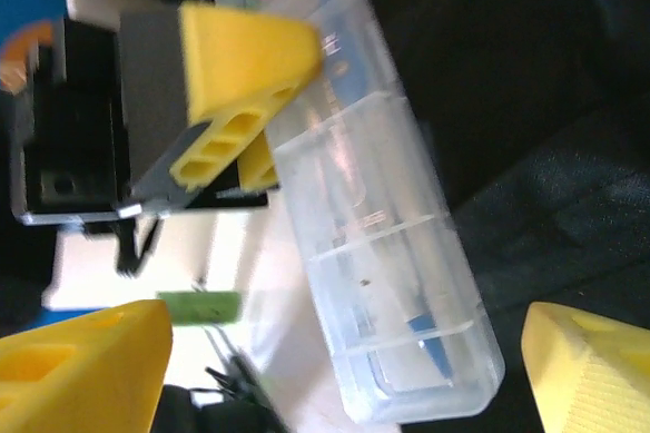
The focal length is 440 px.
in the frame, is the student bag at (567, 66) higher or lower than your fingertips higher
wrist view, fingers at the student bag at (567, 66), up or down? up
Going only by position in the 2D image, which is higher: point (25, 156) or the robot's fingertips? point (25, 156)
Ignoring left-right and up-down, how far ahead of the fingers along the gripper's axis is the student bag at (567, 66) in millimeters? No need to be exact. approx. 112 millimetres
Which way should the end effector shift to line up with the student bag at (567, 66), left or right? right
